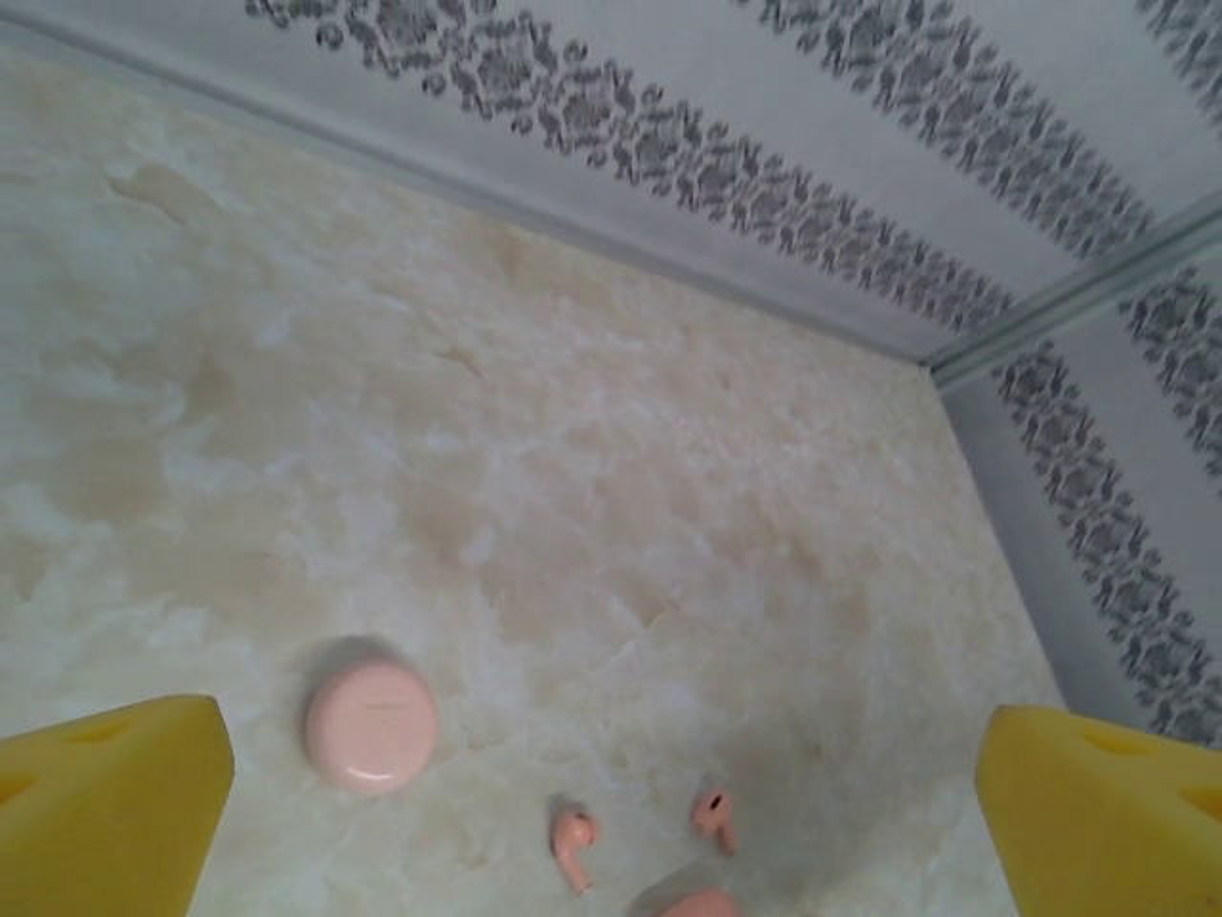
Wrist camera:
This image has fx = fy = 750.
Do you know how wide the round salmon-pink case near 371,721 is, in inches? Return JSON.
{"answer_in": 2.0}

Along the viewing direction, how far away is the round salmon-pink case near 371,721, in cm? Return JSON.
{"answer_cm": 27.7}

